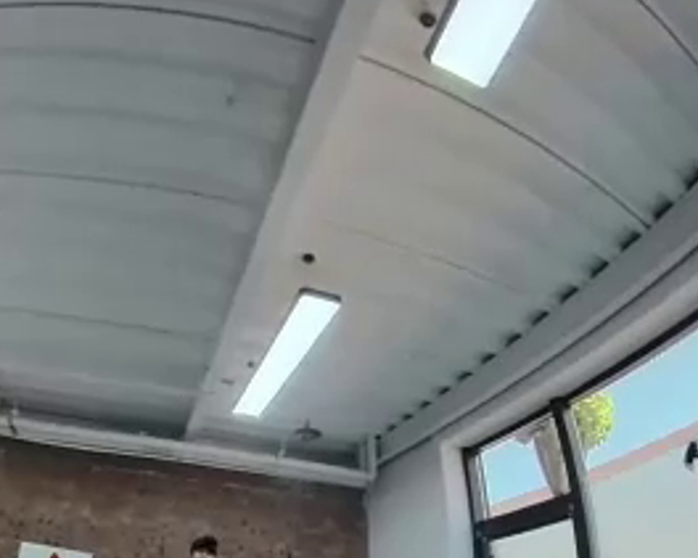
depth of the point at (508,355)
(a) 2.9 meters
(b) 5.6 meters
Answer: a
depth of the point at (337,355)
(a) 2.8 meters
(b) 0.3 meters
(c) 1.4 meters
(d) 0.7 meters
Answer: a
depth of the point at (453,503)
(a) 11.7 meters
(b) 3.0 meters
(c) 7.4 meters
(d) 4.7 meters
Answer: b
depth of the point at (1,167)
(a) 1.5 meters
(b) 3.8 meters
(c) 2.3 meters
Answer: a
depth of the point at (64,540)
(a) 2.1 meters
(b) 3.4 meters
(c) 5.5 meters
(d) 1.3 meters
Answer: a
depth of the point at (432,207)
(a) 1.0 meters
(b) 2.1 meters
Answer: b
